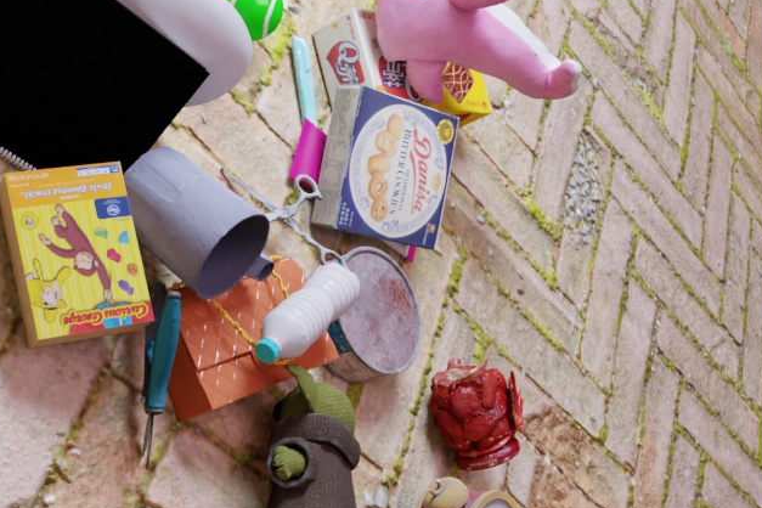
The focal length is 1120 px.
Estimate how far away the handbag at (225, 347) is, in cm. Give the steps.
Opposite edges: (168, 394), (326, 331)
Actual size ≈ 14.9 cm
Apparent size = sqrt((326 - 168)^2 + (394 - 331)^2) = 170 px
Distance from the camera = focal length * actual size / apparent size = 1120 * 14.9 / 170 = 98.2 cm
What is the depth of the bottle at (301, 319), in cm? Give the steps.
Opposite edges: (259, 361), (350, 270)
Actual size ≈ 11.0 cm
Apparent size = sqrt((350 - 259)^2 + (361 - 270)^2) = 129 px
Distance from the camera = focal length * actual size / apparent size = 1120 * 11.0 / 129 = 95.5 cm
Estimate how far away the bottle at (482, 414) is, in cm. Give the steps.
Opposite edges: (481, 363), (480, 470)
Actual size ≈ 11.2 cm
Apparent size = sqrt((481 - 480)^2 + (470 - 363)^2) = 107 px
Distance from the camera = focal length * actual size / apparent size = 1120 * 11.2 / 107 = 117.2 cm
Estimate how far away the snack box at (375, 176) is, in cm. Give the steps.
Opposite edges: (397, 96), (369, 237)
Actual size ≈ 14.7 cm
Apparent size = sqrt((397 - 369)^2 + (237 - 96)^2) = 144 px
Distance from the camera = focal length * actual size / apparent size = 1120 * 14.7 / 144 = 114.3 cm
